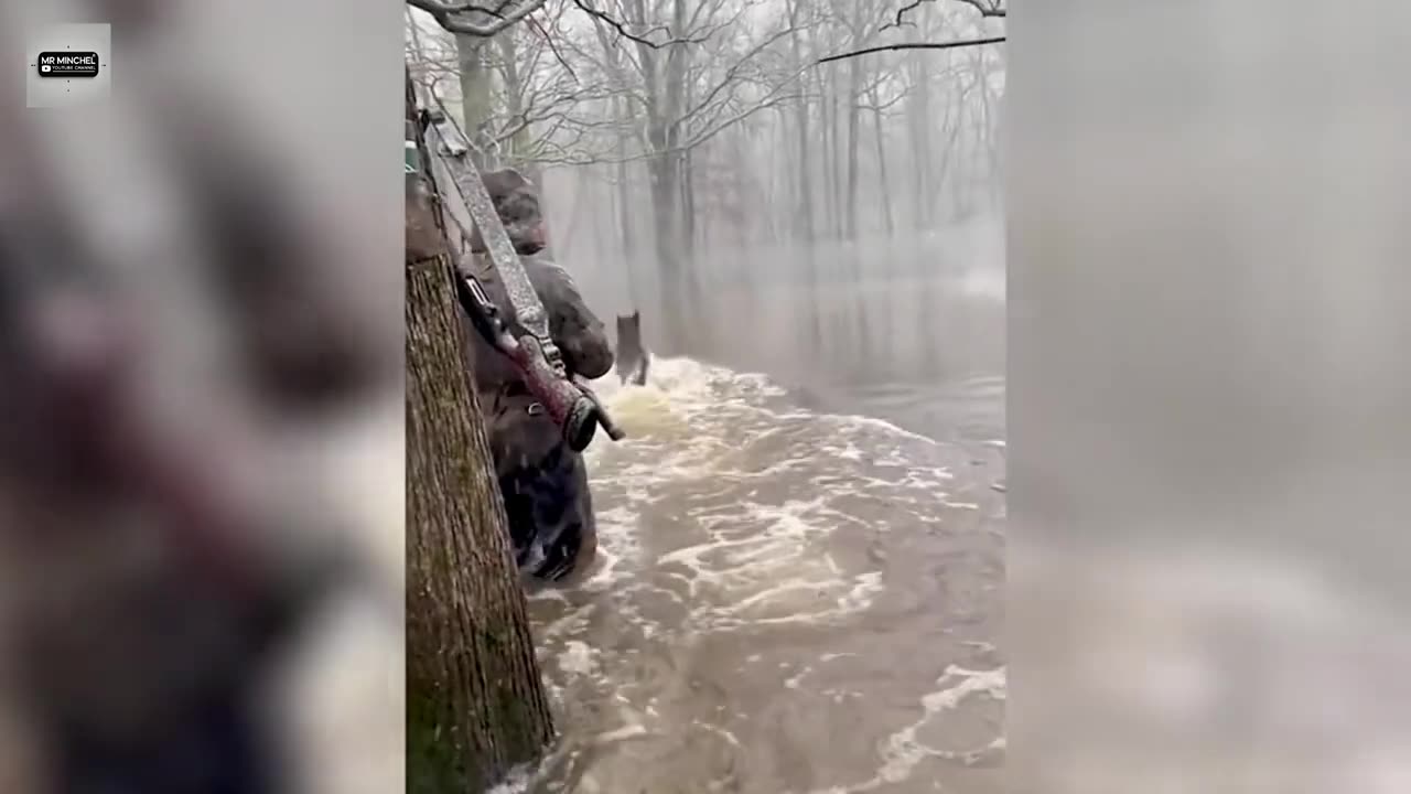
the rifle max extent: 3.7 ft
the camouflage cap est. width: 0.8 ft
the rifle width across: 0.7 ft
